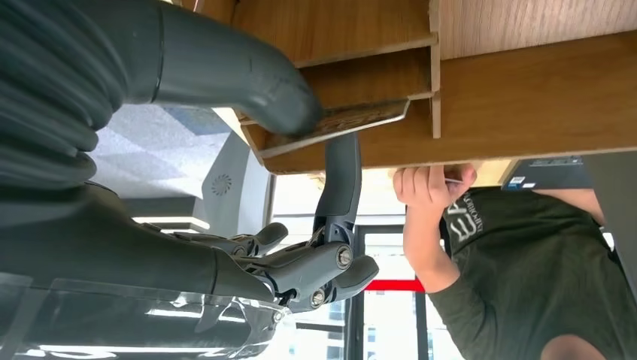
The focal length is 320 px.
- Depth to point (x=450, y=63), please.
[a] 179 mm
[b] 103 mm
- a
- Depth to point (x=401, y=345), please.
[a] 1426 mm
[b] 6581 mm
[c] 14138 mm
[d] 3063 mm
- d
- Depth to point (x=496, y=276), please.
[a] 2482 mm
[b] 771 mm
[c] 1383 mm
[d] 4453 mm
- b
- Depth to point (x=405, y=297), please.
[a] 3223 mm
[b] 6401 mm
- a
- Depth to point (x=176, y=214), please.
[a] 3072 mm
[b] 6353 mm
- a
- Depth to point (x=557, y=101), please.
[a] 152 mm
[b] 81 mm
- a
